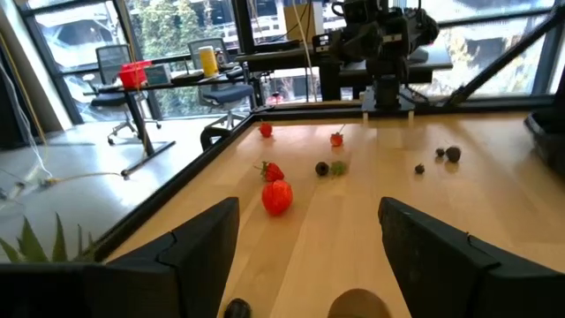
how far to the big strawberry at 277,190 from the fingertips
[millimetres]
Around 292 millimetres.
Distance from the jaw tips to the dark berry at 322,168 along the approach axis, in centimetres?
Around 37.1 centimetres.
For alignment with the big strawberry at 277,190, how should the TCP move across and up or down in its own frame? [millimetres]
22 millimetres left, then 118 millimetres down.
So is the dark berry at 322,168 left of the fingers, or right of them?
Right.
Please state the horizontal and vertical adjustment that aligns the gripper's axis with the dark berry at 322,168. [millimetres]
54 millimetres right, then 126 millimetres down.
